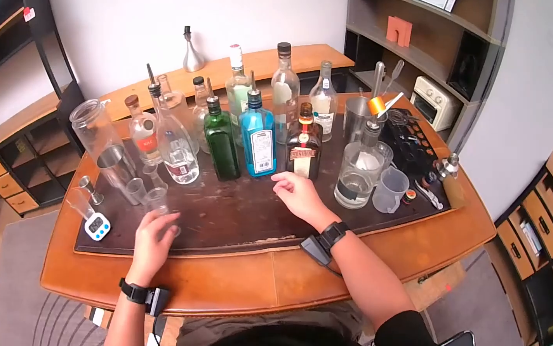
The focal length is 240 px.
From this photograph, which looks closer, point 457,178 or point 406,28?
point 457,178

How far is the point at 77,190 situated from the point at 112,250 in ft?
0.663

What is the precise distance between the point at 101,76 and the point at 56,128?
0.600 metres

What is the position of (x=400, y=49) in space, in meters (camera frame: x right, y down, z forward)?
(0.863, -0.824, 1.312)

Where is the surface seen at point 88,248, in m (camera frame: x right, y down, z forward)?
(-0.493, 0.209, 0.469)

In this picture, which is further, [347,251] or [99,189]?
[99,189]

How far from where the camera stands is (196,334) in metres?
0.460

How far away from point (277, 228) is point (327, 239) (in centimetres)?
13.1

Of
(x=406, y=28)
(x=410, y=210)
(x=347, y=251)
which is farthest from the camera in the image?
(x=406, y=28)

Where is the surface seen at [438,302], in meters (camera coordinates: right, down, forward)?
(0.912, 0.715, 0.953)

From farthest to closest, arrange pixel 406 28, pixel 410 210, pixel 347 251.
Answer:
1. pixel 406 28
2. pixel 410 210
3. pixel 347 251

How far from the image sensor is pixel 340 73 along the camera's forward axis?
5.231 ft

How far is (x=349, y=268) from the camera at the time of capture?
40.7 centimetres

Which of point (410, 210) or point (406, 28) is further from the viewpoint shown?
point (406, 28)

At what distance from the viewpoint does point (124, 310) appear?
12.77 inches

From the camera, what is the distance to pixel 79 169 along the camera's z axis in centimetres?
65.2

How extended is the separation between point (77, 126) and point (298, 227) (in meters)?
0.597

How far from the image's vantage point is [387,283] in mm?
368

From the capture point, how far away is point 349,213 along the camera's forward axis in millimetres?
558

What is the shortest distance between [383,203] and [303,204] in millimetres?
231

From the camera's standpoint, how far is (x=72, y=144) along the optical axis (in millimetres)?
1089

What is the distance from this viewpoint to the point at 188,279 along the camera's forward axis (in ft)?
1.469

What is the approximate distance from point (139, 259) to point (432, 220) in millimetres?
680
